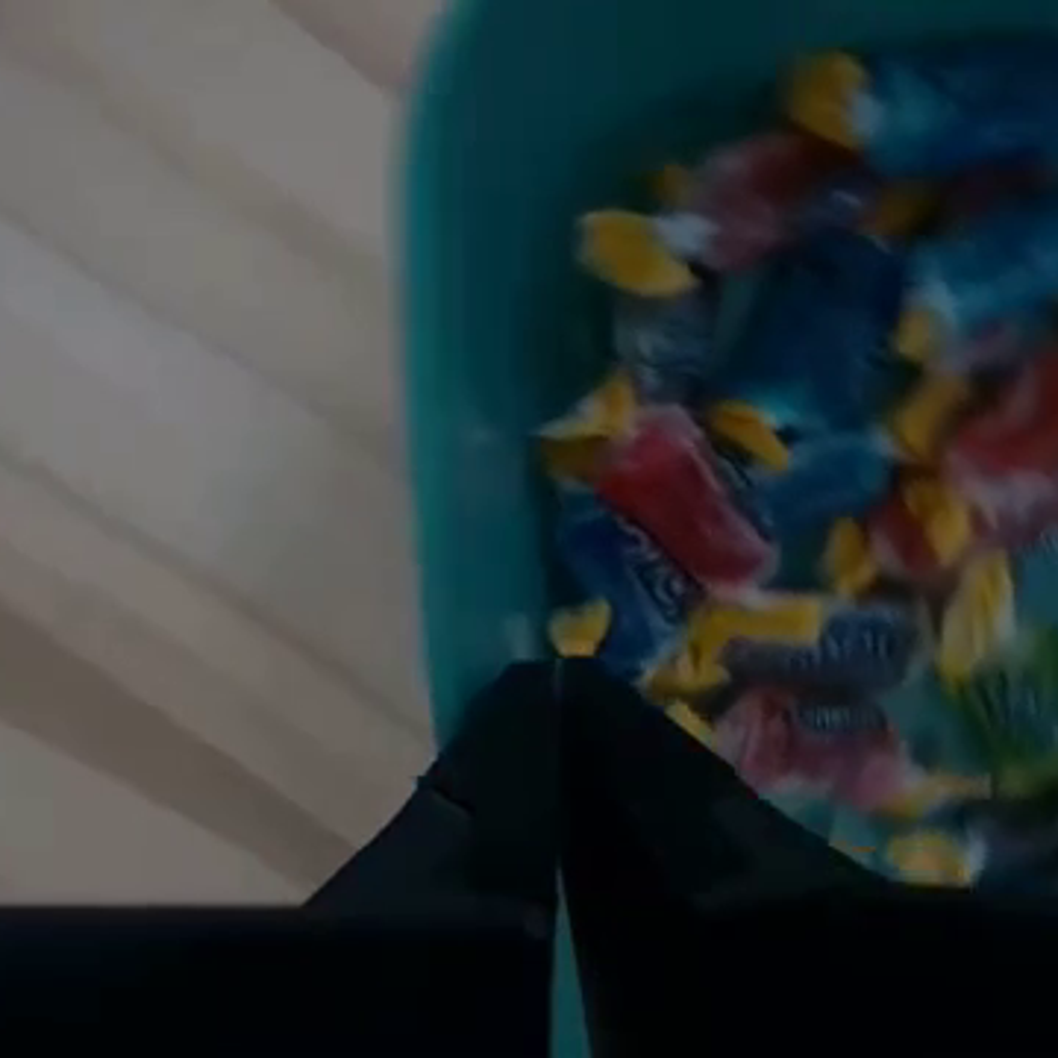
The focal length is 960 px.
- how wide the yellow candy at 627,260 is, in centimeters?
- About 1.5 cm across.
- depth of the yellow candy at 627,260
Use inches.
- It's roughly 6.1 in from the lens.
